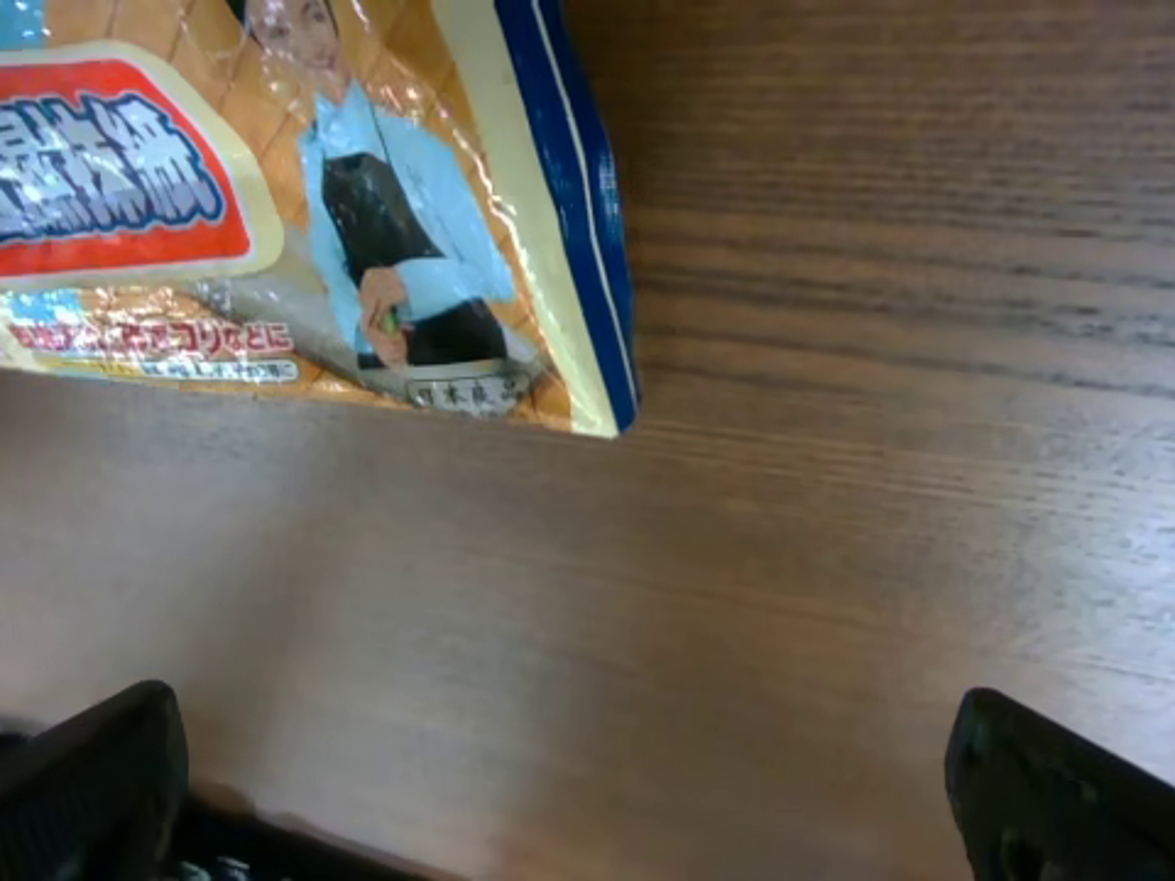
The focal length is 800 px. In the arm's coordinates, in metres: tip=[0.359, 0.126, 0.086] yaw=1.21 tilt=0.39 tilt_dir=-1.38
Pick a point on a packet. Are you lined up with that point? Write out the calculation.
Packet: pixel (236, 197)
Where the gripper would land: (716, 352)
Gap right in the picture ≈ -0.086 m
Gap up in the picture ≈ 0.034 m
Picture right, in the arm's axes = (cos(yaw), sin(yaw)) = (cos(1.21), sin(1.21)) = (0.353, 0.936)
Picture up, in the arm's axes = (-sin(yaw), cos(yaw)) = (-0.936, 0.353)
Move = gap right × picture right + gap up × picture up = -0.086 × (0.353, 0.936) + 0.034 × (-0.936, 0.353) = (-0.062, -0.068) m
New position = tip + move = (0.359, 0.126) + (-0.062, -0.068) = (0.297, 0.058) m
Distance to move = √((-0.062)² + (-0.068)²) = 0.092 m
Lined up (within 0.02 m)? 0.092 ≥ 0.02, so no
